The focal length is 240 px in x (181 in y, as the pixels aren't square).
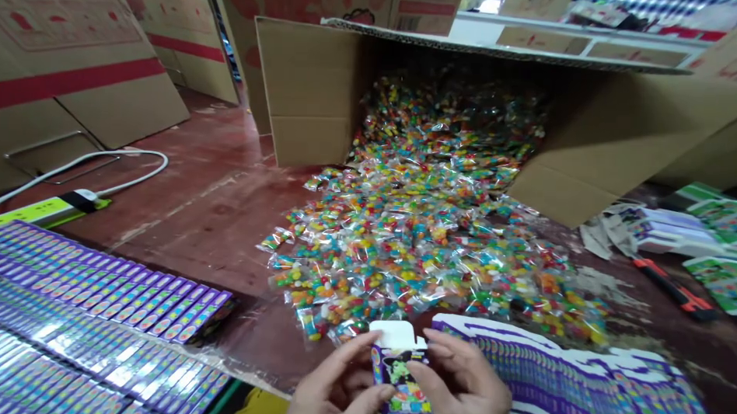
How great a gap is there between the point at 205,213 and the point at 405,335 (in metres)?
0.469

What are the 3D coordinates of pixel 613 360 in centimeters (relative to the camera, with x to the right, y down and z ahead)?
(34.4, 28.8, 33.2)

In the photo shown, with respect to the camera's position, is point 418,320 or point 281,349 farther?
point 418,320

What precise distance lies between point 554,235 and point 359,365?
0.541 meters

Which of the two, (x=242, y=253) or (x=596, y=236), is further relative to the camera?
(x=596, y=236)

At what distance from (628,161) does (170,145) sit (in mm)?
1010

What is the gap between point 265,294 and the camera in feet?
1.182

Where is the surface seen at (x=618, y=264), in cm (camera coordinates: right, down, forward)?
(51.0, 15.7, 50.2)

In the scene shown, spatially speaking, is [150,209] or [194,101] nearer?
[150,209]

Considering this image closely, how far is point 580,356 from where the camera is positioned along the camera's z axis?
33.0 centimetres

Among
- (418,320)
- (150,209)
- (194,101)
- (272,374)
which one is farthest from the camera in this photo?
(194,101)

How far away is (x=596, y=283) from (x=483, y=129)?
46.2cm

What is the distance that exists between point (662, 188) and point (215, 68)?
1.469 metres

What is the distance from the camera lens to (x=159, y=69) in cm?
67.3

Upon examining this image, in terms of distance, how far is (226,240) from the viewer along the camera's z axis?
0.436m

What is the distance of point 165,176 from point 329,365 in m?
0.631

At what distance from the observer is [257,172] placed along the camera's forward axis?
24.21 inches

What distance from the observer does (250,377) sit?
27.2 centimetres

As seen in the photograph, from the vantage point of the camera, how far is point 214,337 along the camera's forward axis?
0.302 metres

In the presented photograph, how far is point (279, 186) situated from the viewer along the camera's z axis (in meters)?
0.581

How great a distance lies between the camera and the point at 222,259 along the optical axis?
40.1cm

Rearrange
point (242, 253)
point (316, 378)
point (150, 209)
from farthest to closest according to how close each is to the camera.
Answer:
point (150, 209), point (242, 253), point (316, 378)

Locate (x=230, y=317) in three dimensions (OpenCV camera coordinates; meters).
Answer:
(-0.196, 0.208, 0.324)
